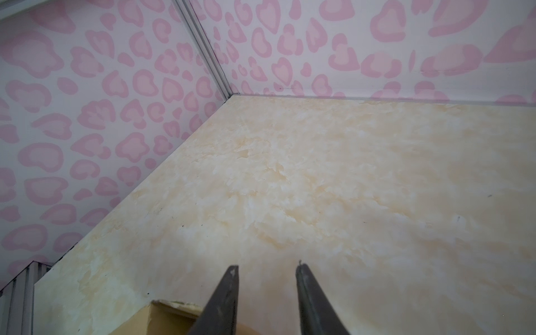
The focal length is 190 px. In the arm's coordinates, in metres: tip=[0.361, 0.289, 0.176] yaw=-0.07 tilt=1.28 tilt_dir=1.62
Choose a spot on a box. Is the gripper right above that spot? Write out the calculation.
Box: pixel (164, 318)
Spot straight below the gripper: (322, 327)
Offset right in the image ≈ -0.086 m
Offset up in the image ≈ -0.009 m, ignoring height (the point only appears above the landing spot because of the viewpoint)
Image right, in the arm's axes = (cos(yaw), sin(yaw)) = (cos(-0.07), sin(-0.07)) = (0.998, -0.070)
Image up, in the arm's axes = (-sin(yaw), cos(yaw)) = (0.070, 0.998)
Move = offset right × image right + offset up × image up = -0.086 × (0.998, -0.070) + (-0.009) × (0.070, 0.998) = (-0.086, -0.003) m
New position = tip + move = (0.361, 0.289) + (-0.086, -0.003) = (0.275, 0.286) m
Distance to move = √((-0.086)² + (-0.003)²) = 0.086 m
Lined up (within 0.02 m)? 0.086 ≥ 0.02, so no
